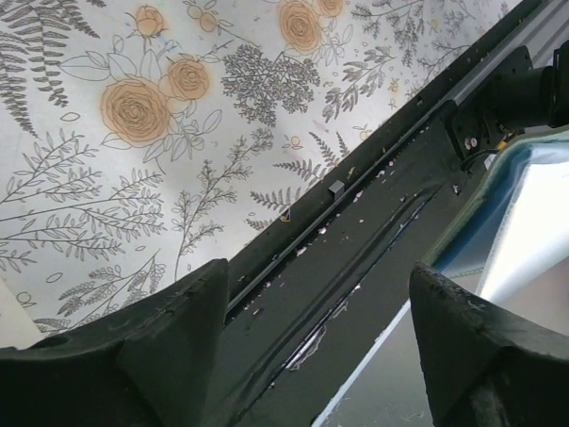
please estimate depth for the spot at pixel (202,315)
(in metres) 0.117 meters
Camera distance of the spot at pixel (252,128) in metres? 0.299 meters
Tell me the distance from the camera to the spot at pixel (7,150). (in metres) 0.223 meters
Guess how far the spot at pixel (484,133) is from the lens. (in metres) 0.441 meters
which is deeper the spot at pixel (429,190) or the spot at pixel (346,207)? The spot at pixel (429,190)
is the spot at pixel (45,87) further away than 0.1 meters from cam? Yep
